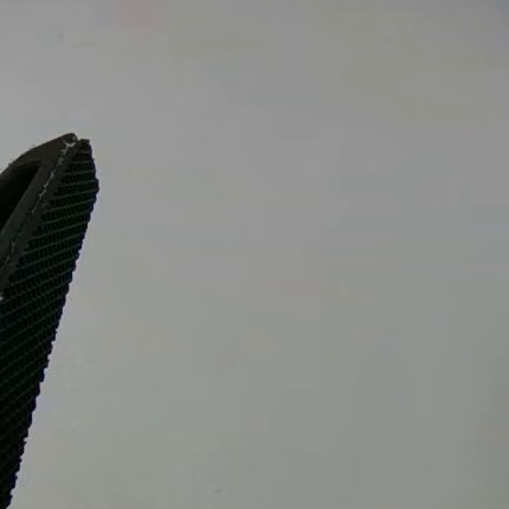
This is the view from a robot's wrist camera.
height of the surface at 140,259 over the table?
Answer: 0.000 m
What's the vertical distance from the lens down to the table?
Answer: 0.209 m
